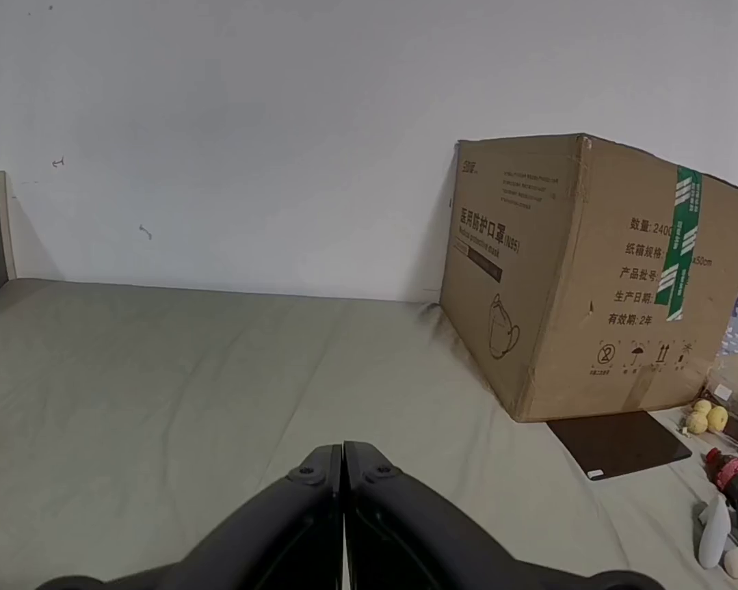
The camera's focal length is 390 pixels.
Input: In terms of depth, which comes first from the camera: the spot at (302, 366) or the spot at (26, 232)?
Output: spot at (302, 366)
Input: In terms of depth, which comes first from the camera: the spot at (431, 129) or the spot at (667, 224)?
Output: spot at (667, 224)
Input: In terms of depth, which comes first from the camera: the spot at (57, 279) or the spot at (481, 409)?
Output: spot at (481, 409)
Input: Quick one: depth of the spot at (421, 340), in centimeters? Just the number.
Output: 93.8
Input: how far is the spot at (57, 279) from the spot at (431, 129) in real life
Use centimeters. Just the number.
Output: 131.7
